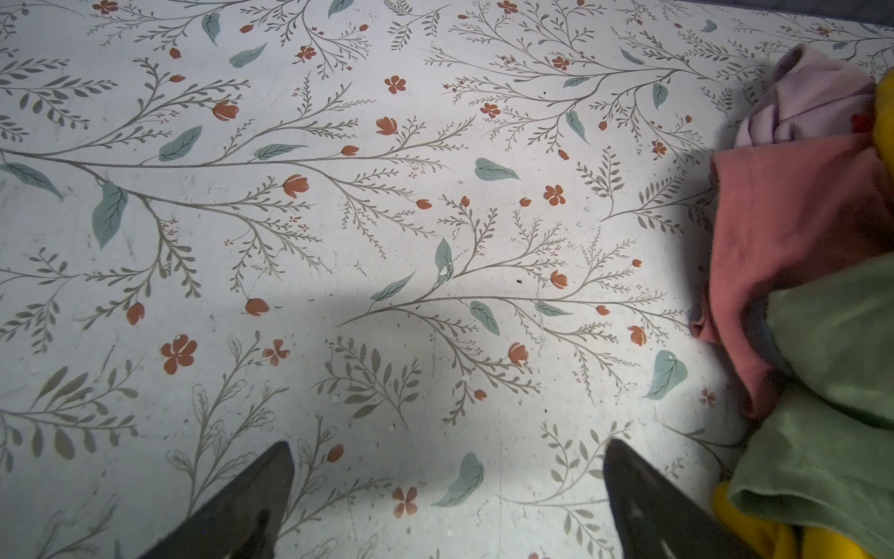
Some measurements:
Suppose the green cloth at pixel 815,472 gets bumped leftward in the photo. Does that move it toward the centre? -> yes
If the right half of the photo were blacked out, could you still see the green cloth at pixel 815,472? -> no
